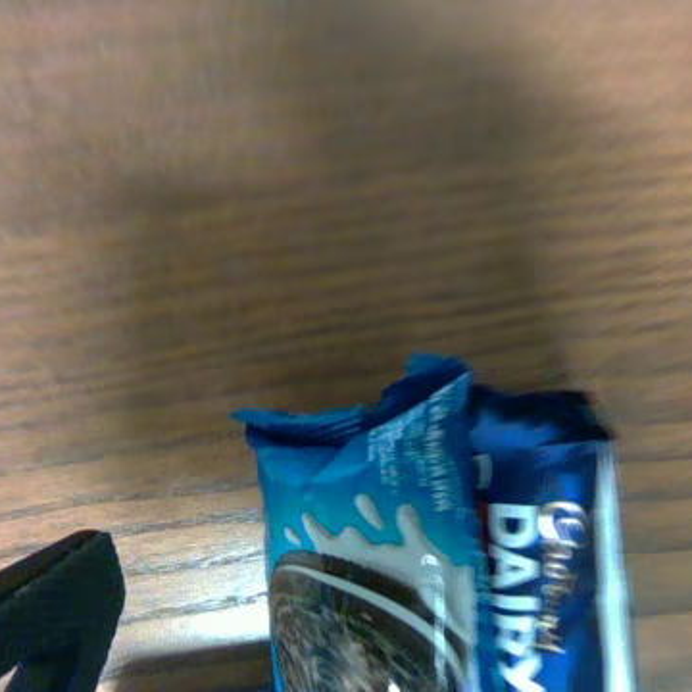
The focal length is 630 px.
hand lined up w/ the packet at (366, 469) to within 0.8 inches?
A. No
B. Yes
B
